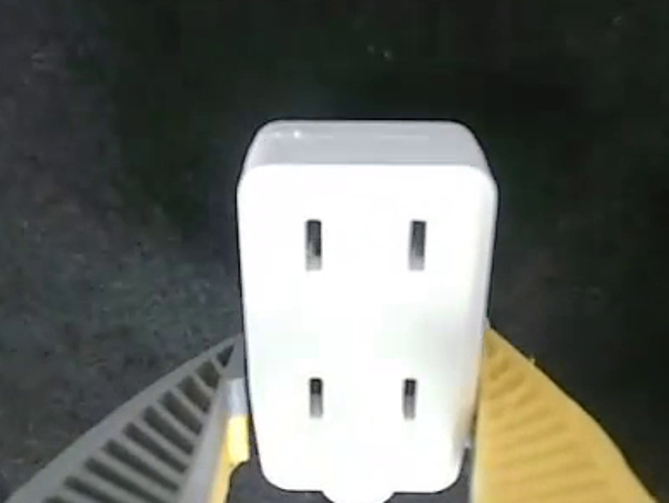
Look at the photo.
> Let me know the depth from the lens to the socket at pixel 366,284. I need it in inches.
4.0
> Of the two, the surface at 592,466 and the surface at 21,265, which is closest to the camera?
surface at 592,466
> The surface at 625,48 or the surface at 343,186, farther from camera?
surface at 625,48
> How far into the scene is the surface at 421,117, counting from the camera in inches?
4.8
